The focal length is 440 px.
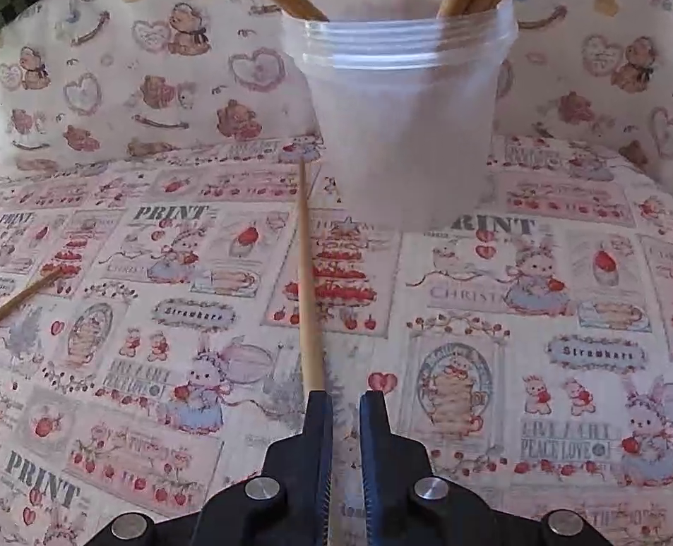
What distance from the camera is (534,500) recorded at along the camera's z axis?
0.389 feet

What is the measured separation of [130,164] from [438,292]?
24.8 cm

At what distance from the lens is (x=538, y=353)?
153mm

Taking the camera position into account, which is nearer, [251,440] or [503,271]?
[251,440]

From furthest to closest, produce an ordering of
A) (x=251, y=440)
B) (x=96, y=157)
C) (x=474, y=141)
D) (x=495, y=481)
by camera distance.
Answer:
(x=96, y=157), (x=474, y=141), (x=251, y=440), (x=495, y=481)

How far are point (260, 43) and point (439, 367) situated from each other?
19.9 centimetres

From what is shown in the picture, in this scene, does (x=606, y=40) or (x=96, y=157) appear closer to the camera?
(x=606, y=40)

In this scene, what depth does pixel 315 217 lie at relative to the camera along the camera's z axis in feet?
0.728

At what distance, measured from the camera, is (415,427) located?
144 mm

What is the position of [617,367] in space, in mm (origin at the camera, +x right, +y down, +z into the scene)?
(111, 36, 142)

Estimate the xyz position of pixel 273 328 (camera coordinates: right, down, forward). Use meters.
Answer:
(-0.027, 0.023, 0.181)

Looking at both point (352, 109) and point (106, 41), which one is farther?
point (106, 41)

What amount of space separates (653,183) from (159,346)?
286 millimetres

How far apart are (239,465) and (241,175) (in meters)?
0.175

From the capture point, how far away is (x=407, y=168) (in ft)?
0.582

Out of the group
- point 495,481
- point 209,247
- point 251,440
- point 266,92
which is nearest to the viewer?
point 495,481

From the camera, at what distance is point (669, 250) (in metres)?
0.174

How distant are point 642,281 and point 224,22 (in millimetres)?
257

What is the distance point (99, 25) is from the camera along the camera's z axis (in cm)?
21.5

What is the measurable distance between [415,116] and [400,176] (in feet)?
0.111

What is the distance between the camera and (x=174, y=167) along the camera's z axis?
28.0cm

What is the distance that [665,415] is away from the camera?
12.5 cm

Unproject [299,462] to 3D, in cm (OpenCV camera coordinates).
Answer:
(-0.8, 3.9, 8.4)
